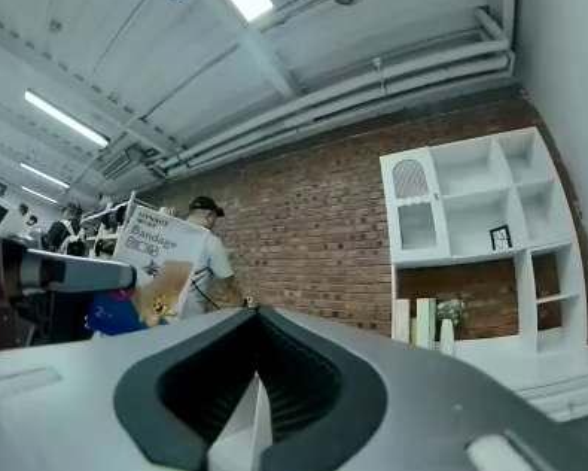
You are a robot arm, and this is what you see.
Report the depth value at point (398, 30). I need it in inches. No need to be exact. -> 50 in
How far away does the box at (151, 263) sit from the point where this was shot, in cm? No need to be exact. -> 21 cm
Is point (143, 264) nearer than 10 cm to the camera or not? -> no
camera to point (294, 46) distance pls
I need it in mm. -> 1471 mm
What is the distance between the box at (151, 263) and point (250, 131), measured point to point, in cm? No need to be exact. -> 220 cm
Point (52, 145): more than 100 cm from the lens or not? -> yes
